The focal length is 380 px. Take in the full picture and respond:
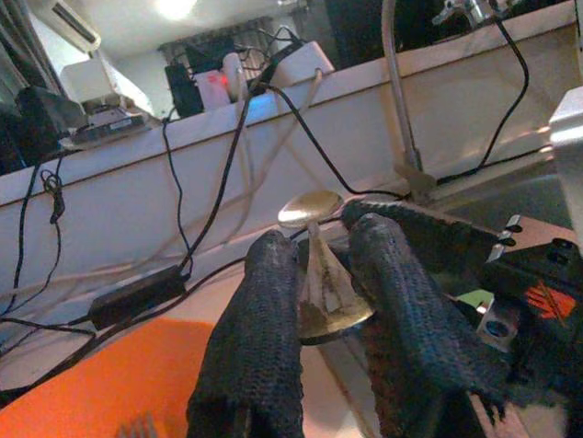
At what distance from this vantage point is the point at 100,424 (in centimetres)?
27.3

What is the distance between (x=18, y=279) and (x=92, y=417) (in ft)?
1.19

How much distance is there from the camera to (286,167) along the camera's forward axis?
0.58m

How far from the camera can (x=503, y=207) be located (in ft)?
1.87

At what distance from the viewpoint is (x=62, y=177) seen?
1.673ft

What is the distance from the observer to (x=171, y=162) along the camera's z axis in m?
0.53

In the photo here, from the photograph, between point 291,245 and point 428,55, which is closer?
point 291,245

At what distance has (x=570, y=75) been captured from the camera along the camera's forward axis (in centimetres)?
66.0

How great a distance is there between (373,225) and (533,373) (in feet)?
0.29

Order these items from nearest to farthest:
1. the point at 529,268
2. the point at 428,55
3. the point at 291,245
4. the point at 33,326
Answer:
the point at 291,245 < the point at 529,268 < the point at 33,326 < the point at 428,55

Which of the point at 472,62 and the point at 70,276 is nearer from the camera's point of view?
the point at 70,276

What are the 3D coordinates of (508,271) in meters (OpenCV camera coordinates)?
(0.081, 0.020, 0.135)

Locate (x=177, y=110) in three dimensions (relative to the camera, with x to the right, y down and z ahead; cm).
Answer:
(-18.1, -17.2, 58.7)

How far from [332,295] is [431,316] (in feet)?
0.12

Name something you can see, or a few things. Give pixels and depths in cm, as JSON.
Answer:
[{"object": "fork", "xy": [136, 425], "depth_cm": 27.4}]

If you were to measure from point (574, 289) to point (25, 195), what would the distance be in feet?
1.98

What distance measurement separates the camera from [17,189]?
0.50 m

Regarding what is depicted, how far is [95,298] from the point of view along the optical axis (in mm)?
549
